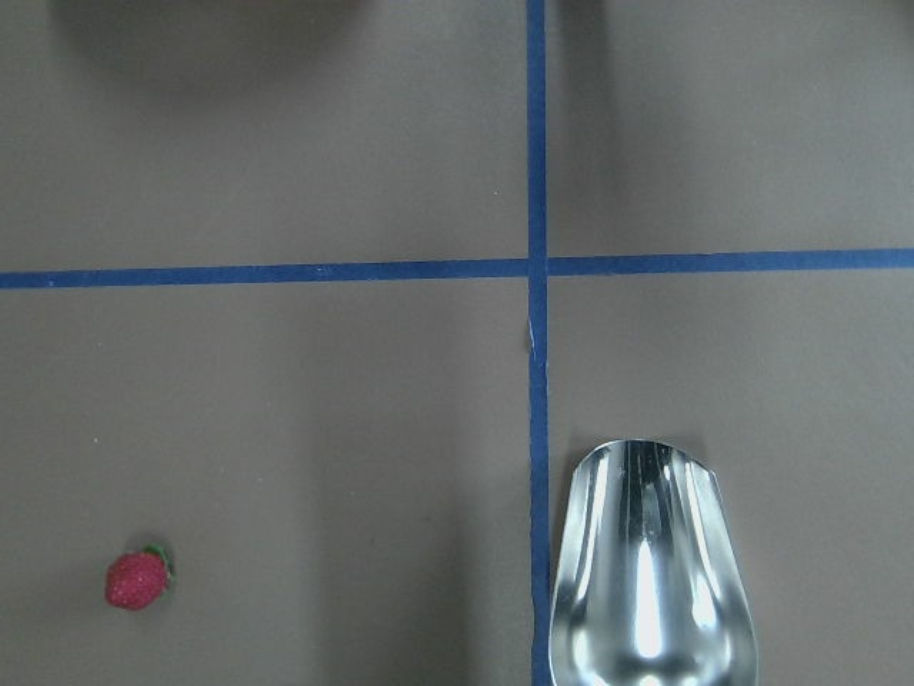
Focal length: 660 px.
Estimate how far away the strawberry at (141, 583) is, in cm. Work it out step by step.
Actual size ~ 3.1 cm
Endpoints: (126, 554), (151, 603)
Apparent size = sqrt((151 - 126)**2 + (603 - 554)**2) = 55 px
Distance = focal length * actual size / apparent size = 660 * 3.1 / 55 = 37.2 cm
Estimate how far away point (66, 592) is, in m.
0.387
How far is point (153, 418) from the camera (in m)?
0.383
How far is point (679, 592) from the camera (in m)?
0.331
